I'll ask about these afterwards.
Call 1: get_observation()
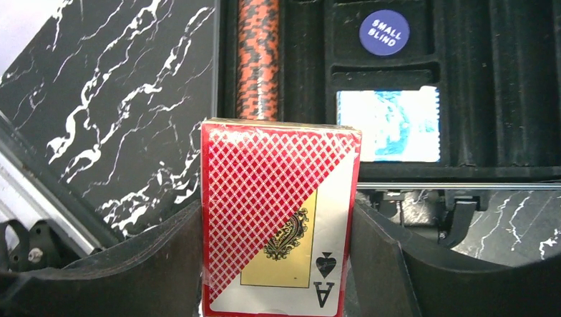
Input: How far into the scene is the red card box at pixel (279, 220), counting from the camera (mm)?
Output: 129 mm
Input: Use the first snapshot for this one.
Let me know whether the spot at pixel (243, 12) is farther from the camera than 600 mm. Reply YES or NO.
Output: NO
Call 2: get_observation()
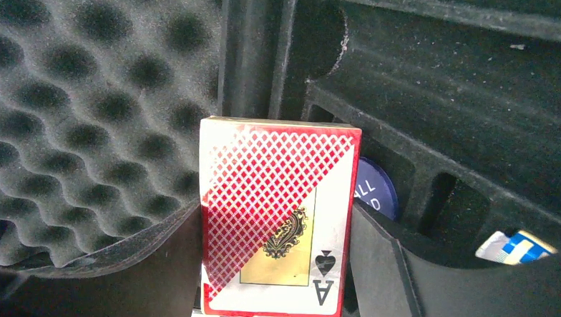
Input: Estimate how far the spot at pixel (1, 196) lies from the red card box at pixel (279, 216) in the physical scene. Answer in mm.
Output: 247 mm
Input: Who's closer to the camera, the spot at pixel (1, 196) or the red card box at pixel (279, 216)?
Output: The red card box at pixel (279, 216)
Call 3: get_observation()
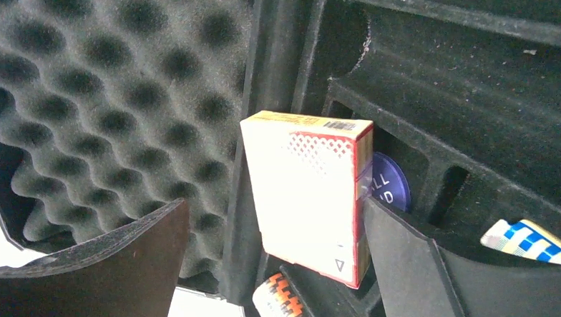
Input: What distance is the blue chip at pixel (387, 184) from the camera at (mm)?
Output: 161 mm
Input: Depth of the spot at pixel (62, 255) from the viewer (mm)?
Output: 82 mm
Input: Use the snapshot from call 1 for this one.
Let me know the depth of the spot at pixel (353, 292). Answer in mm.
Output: 300 mm
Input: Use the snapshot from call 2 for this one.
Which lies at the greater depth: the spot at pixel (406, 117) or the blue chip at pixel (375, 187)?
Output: The blue chip at pixel (375, 187)
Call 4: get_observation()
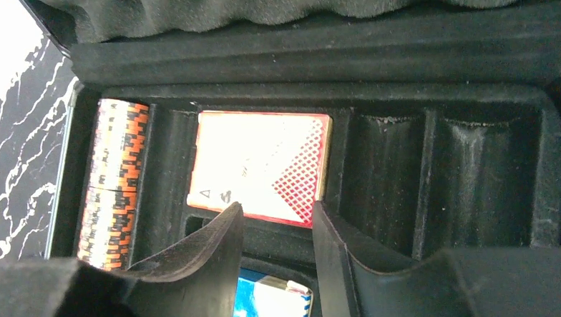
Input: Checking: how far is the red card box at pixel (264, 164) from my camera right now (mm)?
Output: 189 mm
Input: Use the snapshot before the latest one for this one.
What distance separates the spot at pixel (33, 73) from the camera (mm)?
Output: 218 mm
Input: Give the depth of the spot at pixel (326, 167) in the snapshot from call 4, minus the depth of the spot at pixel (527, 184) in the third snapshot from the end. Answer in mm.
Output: 88 mm
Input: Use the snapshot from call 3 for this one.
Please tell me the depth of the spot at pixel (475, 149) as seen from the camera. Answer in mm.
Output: 112 mm
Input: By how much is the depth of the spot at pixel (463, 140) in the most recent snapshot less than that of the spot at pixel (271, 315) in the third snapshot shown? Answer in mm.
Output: 64 mm
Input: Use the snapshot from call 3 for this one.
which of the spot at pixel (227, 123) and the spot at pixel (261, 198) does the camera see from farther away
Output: The spot at pixel (227, 123)
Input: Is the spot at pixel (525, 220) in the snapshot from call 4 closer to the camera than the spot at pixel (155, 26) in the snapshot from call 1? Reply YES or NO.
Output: YES
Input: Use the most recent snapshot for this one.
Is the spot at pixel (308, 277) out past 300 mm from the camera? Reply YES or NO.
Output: NO
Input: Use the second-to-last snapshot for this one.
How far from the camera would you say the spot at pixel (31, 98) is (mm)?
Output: 226 mm
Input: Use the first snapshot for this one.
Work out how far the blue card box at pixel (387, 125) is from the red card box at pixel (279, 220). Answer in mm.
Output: 187 mm
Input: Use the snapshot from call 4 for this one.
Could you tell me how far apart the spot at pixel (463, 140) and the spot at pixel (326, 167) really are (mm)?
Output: 73 mm
